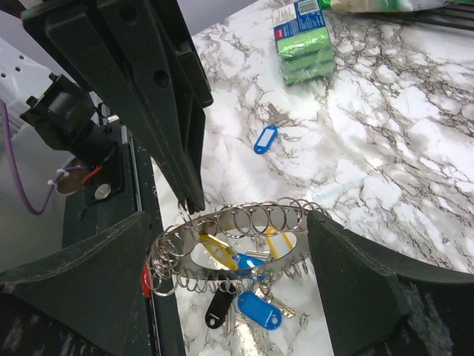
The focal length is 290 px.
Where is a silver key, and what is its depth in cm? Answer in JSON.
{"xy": [264, 293], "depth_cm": 29.8}
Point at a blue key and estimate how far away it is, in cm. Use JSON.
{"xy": [252, 307], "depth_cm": 28.7}
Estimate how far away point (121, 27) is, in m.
0.14
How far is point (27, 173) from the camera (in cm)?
57.6
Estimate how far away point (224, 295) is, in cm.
30.0
